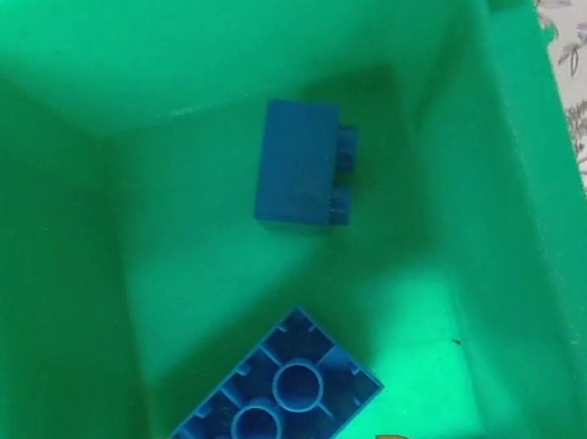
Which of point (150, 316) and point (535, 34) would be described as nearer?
point (535, 34)

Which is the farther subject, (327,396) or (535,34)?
(327,396)

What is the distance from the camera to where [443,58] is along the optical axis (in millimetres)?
121

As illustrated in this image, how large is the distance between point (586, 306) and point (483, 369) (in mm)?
64

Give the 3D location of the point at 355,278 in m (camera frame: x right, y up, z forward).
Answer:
(0.019, -0.018, 0.167)

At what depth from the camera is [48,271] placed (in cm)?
12.7

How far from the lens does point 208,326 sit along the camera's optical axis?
16.8cm

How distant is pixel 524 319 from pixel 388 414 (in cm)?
7.0

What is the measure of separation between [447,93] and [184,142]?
0.085 meters

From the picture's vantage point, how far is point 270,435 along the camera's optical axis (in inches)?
5.59

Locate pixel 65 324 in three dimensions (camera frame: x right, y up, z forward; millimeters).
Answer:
(-55, -25, 128)

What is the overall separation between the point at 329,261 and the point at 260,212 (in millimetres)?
37

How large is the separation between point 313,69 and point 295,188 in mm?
44

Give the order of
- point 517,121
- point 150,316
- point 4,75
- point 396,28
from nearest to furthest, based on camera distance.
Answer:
point 517,121
point 4,75
point 396,28
point 150,316

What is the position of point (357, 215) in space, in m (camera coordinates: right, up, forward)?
(0.019, 0.001, 0.169)

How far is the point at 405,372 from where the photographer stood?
0.531 feet

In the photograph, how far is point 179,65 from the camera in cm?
14.3

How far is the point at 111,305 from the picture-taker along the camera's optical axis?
0.157 metres

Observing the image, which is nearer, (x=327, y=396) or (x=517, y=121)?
(x=517, y=121)

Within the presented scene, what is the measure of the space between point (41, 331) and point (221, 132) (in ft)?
0.276

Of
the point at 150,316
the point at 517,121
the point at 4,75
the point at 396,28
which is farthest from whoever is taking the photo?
the point at 150,316

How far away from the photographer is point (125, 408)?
0.489 ft

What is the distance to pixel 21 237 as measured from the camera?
0.119 meters
